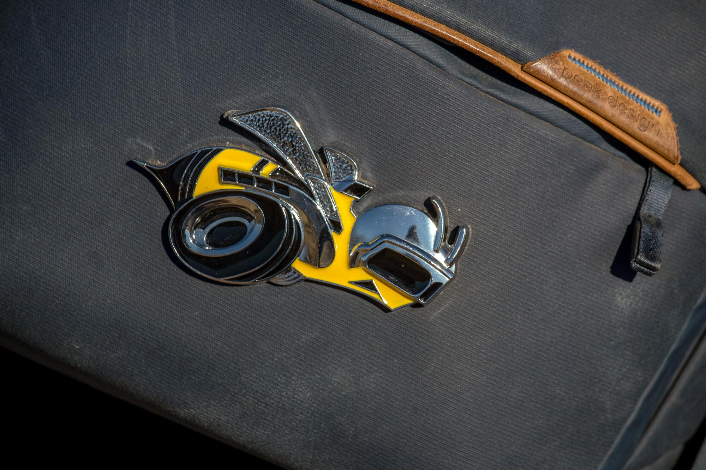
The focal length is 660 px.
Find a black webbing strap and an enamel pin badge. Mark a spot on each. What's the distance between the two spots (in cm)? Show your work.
Black webbing strap: pixel (650, 222), depth ~ 18.7 cm
Enamel pin badge: pixel (301, 218), depth ~ 18.1 cm
Gap across the image ~ 9.9 cm
Depth gap = 18.7 - 18.1 = 0.6 cm
Total distance = sqrt(gap across the image**2 + depth gap**2) = sqrt(9.9**2 + 0.6**2) = 9.9 cm
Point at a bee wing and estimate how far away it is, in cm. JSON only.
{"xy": [281, 138], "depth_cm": 17.8}
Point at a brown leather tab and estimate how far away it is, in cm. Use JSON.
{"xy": [610, 99], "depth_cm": 17.8}
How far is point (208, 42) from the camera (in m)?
0.18
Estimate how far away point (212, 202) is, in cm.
18.2
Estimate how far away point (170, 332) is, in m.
0.19
